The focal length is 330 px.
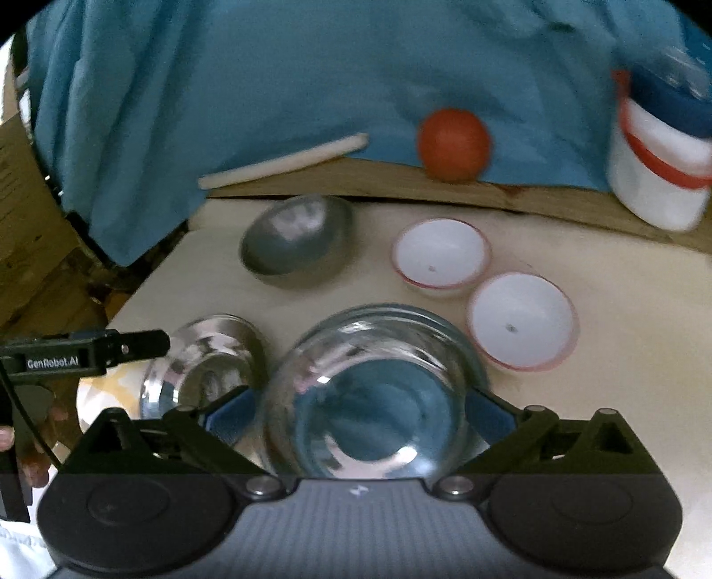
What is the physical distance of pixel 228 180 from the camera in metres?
0.388

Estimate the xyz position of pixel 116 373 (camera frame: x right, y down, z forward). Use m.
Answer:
(-0.300, 0.079, 0.319)

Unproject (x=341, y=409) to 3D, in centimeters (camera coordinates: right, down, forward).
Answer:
(-1.6, 7.8, 24.7)

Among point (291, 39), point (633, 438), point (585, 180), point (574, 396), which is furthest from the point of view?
point (291, 39)

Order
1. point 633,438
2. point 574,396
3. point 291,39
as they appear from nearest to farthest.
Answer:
point 633,438 → point 574,396 → point 291,39

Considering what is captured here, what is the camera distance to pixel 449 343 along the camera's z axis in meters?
0.234

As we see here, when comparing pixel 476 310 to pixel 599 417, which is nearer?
pixel 599 417

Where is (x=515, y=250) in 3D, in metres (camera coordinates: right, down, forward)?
(0.148, -0.055, 0.293)

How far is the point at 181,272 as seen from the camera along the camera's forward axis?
407 millimetres

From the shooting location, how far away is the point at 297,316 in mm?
319

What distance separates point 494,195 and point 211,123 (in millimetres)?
343

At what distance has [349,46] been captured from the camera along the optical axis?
0.262 meters

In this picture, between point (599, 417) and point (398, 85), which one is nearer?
point (599, 417)

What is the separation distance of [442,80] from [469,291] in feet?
0.646

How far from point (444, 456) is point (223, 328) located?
239mm

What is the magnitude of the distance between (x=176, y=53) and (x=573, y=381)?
49.0 cm

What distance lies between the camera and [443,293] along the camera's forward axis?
10.47 inches

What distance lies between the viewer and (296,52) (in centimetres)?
27.4

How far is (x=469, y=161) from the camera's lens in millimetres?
255

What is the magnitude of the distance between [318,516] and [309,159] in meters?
0.377

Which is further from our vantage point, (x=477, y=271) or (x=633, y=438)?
(x=477, y=271)

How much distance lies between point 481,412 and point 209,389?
26.9cm

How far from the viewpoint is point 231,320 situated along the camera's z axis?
12.29 inches
